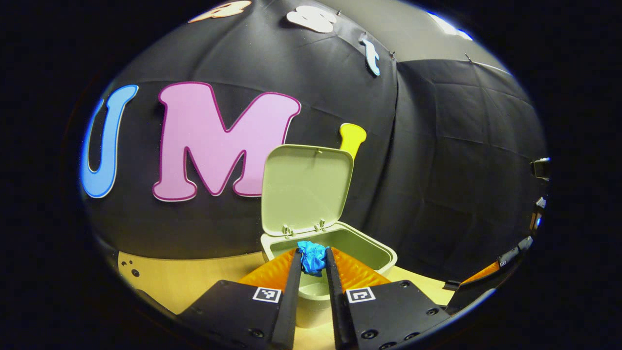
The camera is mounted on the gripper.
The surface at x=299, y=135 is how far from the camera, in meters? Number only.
0.435
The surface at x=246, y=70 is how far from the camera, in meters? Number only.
0.270
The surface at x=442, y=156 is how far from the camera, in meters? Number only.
0.665
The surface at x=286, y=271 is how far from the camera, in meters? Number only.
0.088
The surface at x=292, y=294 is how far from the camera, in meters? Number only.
0.061
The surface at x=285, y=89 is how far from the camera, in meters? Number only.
0.358
